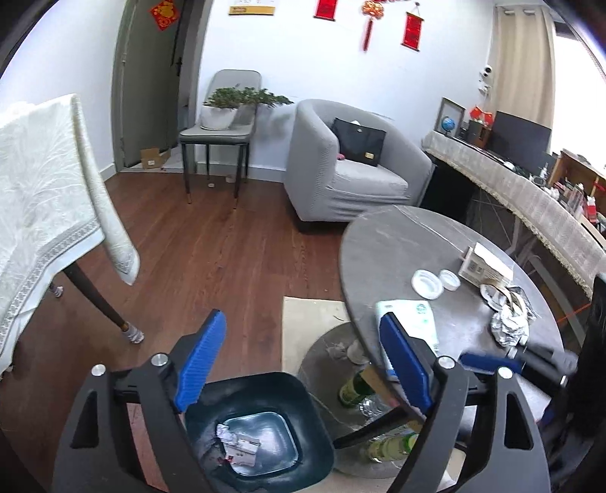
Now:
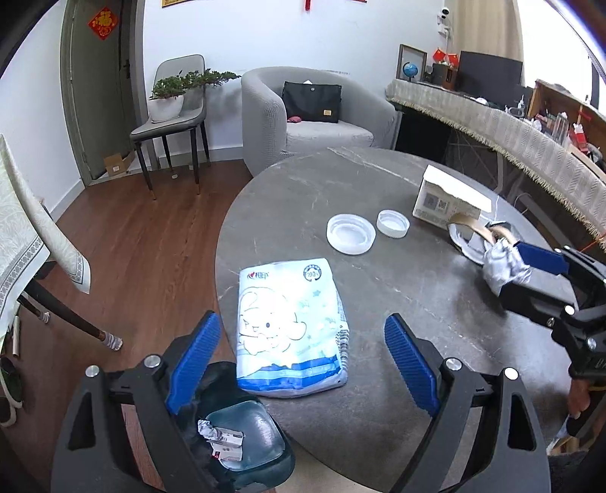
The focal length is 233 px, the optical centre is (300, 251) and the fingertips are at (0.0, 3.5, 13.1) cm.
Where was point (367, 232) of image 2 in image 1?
[437, 285]
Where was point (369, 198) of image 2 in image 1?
[431, 257]
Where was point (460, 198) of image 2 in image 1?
[494, 270]
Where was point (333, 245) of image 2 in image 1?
[416, 290]
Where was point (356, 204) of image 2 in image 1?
[423, 261]
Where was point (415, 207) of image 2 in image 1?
[461, 269]
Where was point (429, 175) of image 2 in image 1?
[477, 252]
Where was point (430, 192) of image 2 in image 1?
[473, 260]
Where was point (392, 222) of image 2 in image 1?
[448, 279]
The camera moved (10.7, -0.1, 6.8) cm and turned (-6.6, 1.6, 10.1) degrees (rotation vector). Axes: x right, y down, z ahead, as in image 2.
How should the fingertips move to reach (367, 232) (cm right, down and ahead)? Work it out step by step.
Same point in image 1: (437, 285)
Lens distortion: too large to triangulate
Estimated depth ≈ 18.9 cm
Right of the camera ≈ 5.6 cm
Down from the camera ≈ -1.6 cm
Offset = (right, down, depth) − fingertips = (5.6, -1.6, 18.9) − (0.0, 3.5, 13.1) = (5.6, -5.1, 5.8) cm
Between the fingers? no
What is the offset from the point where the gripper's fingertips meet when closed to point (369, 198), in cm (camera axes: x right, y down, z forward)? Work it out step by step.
Same point in image 1: (431, 257)
Lens distortion: too large to triangulate
Estimated depth ≈ 24.6 cm
Right of the camera ≈ 7.6 cm
Down from the camera ≈ -5.8 cm
Offset = (right, down, depth) − fingertips = (7.6, -5.8, 24.6) − (0.0, 3.5, 13.1) = (7.6, -9.3, 11.5) cm
Between the fingers? no
